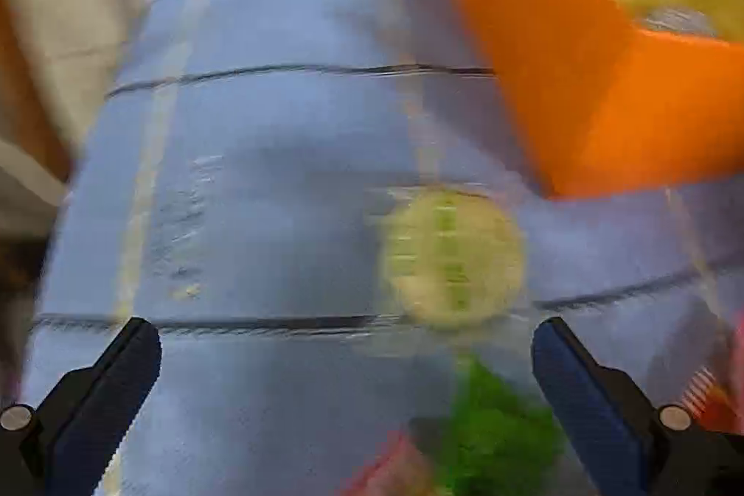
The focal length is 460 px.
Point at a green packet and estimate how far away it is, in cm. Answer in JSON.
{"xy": [492, 441], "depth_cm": 14.2}
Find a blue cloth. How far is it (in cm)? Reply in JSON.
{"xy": [262, 182], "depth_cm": 23.1}
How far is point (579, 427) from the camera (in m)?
0.076
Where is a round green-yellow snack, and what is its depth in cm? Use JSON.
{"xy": [452, 259], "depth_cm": 18.1}
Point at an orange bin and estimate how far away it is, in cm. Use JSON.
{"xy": [646, 65], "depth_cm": 14.2}
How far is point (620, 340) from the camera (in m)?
0.179
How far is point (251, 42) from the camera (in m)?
0.291
